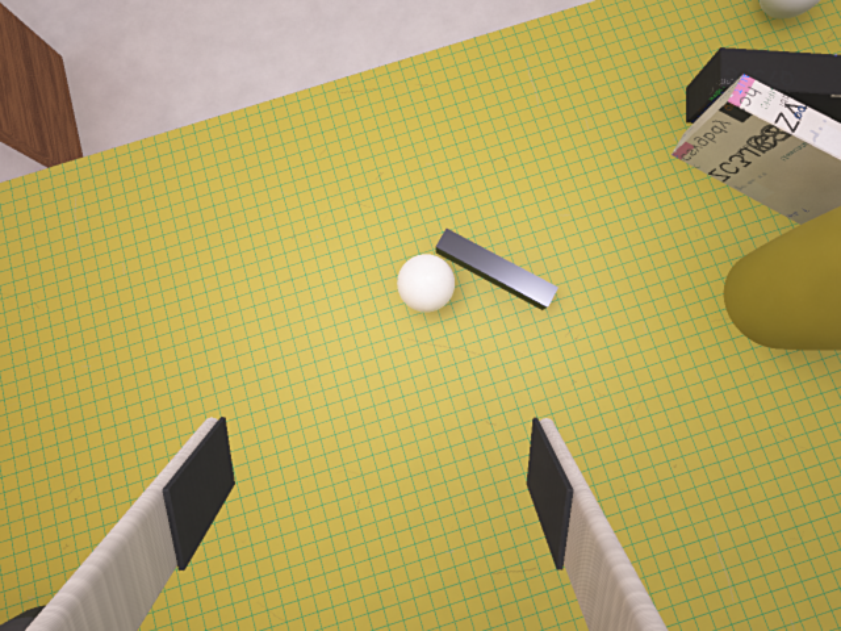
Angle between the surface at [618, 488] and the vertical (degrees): 90
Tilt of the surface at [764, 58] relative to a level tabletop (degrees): 0
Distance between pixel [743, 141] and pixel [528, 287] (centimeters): 17.9
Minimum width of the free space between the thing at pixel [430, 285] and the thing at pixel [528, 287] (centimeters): 0.9
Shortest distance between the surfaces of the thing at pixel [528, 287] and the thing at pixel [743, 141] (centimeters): 15.1
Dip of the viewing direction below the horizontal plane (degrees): 81
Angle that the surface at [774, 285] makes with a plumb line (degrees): 3
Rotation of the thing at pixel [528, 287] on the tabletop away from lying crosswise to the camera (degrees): 30
